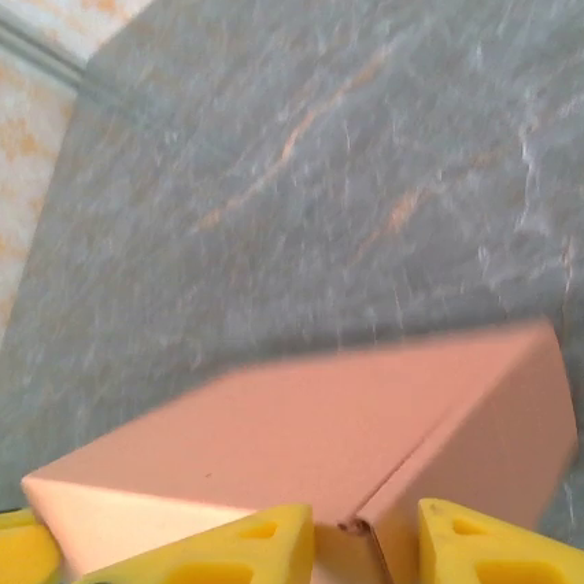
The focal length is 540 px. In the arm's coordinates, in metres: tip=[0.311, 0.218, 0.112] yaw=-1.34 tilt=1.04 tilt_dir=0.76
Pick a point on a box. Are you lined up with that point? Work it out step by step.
Box: at (361, 432)
Going straight down, the gripper lands at: (364, 526)
Offset right in the picture: about -0.018 m
Offset up in the picture: about 0.021 m
Picture right, in the arm's axes = (cos(yaw), sin(yaw)) = (cos(-1.34), sin(-1.34)) = (0.229, -0.973)
Picture up, in the arm's axes = (-sin(yaw), cos(yaw)) = (0.973, 0.229)
Move = offset right * picture right + offset up * picture up = -0.018 * (0.229, -0.973) + 0.021 * (0.973, 0.229) = (0.016, 0.022) m
New position = tip + move = (0.311, 0.218) + (0.016, 0.022) = (0.327, 0.240) m
Distance to move = sqrt(0.016^2 + 0.022^2) = 0.027 m
Lined up (within 0.02 m)? 0.027 >= 0.02, so no
